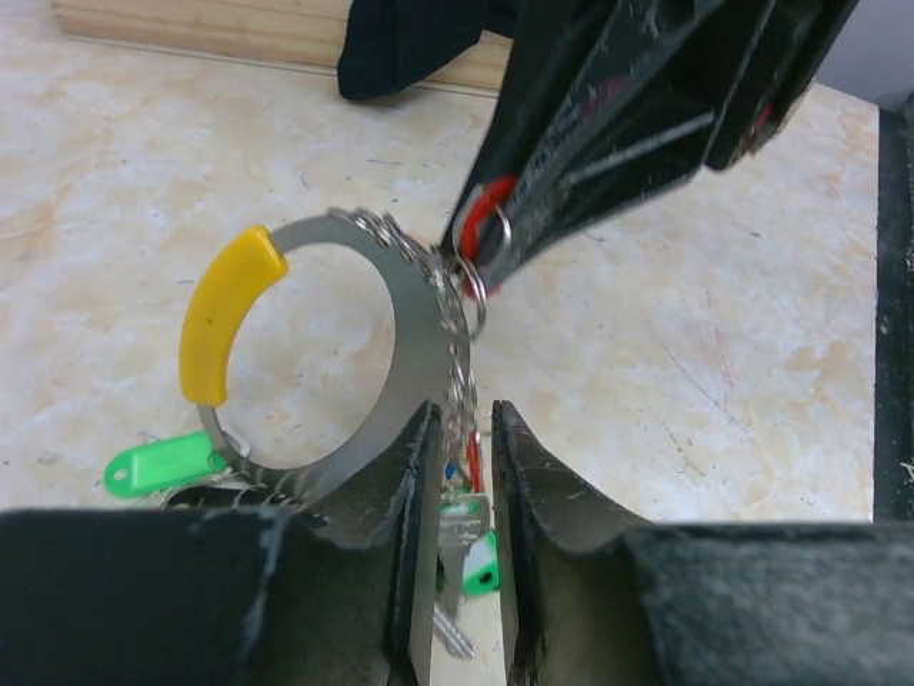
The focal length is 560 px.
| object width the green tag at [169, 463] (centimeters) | 2.0 |
